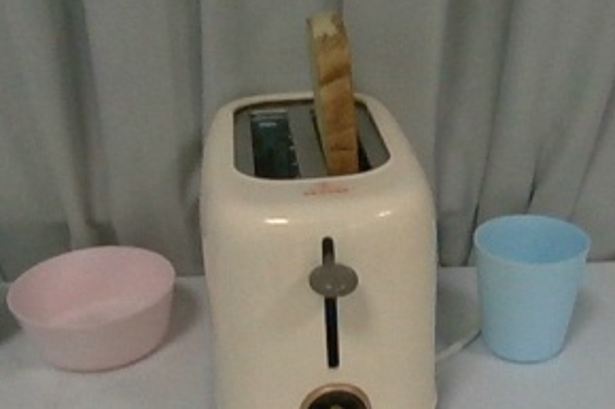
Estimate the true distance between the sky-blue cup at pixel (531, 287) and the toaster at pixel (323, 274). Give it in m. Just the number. 0.171
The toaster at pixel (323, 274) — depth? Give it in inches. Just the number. 16.2
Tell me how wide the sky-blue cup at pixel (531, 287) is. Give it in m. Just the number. 0.063
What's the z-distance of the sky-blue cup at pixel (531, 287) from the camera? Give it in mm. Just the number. 524
